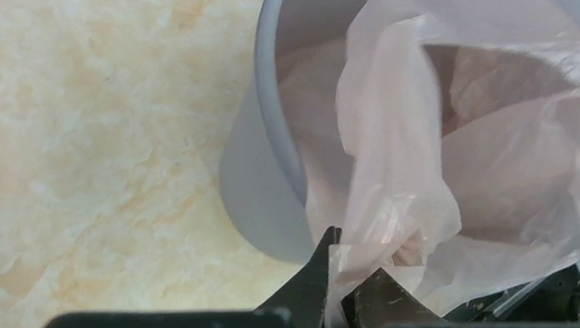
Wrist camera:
Measured from the camera, the closer of the surface at column 23, row 264 and the surface at column 289, row 272 is the surface at column 23, row 264.
Measured from the camera, the closer of the surface at column 282, row 293 and the surface at column 214, row 166 is the surface at column 282, row 293.
Measured from the camera, the closer of the surface at column 229, row 180 and the surface at column 313, row 288 is the surface at column 313, row 288.
The surface at column 125, row 9 lies at roughly 0.486 m from the camera.
The vector from the surface at column 282, row 293 to the surface at column 214, row 166 has a length of 0.393 m.
In the real scene, the surface at column 289, row 272 and the surface at column 313, row 288 are separated by 0.392 m, point to point.
The distance separating the surface at column 229, row 180 and the surface at column 23, row 264 is roughly 0.189 m.
